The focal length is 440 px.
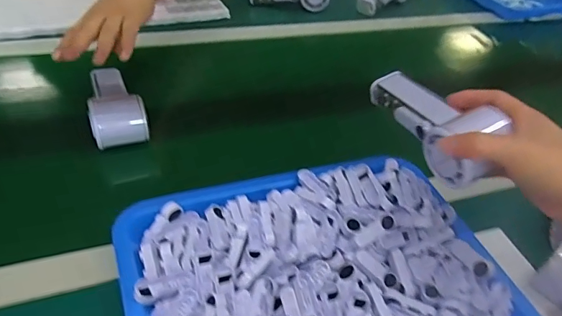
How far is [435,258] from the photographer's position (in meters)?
0.42

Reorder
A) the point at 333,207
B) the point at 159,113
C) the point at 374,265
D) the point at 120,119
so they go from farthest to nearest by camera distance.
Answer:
the point at 159,113 → the point at 120,119 → the point at 333,207 → the point at 374,265

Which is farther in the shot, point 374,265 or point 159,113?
point 159,113

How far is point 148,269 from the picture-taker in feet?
1.25

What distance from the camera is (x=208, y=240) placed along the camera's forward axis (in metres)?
0.41

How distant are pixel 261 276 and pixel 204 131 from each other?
1.443ft

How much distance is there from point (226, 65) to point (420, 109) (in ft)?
1.46

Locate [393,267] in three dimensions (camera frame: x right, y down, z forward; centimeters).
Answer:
(10.7, 10.4, 40.7)

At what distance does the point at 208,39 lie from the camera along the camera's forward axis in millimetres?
778

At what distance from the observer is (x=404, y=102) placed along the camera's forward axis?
43.2 cm

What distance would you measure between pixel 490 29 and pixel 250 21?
624 mm

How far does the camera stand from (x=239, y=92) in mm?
801

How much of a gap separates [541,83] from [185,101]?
3.303ft

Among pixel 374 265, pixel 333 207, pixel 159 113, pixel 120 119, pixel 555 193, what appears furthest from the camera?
pixel 159 113

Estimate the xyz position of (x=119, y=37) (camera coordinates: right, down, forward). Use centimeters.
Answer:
(-20.8, -15.2, 61.4)

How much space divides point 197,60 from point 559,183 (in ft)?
2.00

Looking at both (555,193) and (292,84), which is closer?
(555,193)

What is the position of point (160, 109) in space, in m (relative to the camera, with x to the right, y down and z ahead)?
(-0.196, -0.076, 0.758)

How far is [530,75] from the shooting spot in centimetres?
122.3

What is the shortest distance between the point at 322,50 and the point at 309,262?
1.623 feet

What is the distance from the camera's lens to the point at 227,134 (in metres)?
0.79

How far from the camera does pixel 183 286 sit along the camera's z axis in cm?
37.0

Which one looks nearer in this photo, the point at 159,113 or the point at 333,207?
the point at 333,207
